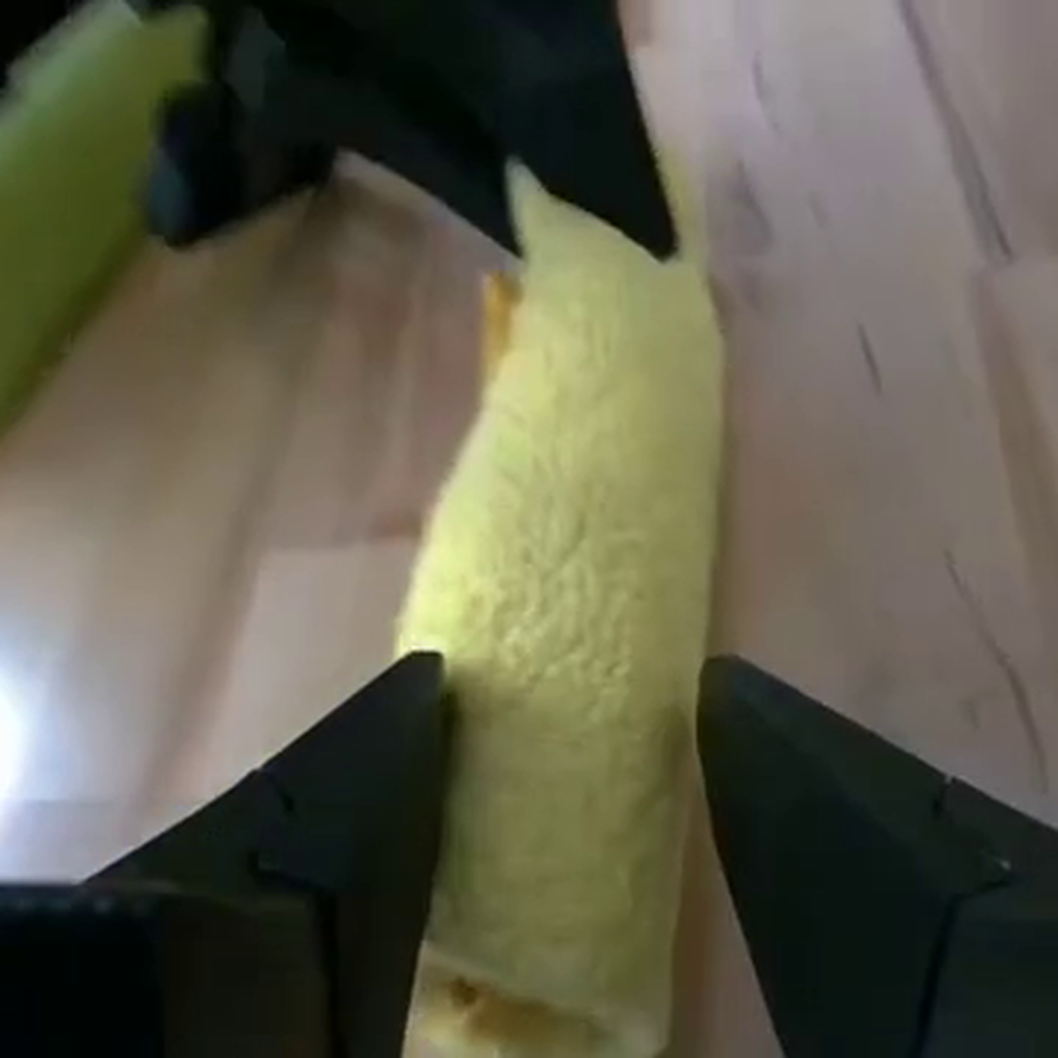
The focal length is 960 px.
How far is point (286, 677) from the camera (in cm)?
17.5
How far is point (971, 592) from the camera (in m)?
0.138
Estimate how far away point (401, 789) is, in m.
0.076
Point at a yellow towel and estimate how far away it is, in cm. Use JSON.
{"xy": [562, 571], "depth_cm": 11.7}
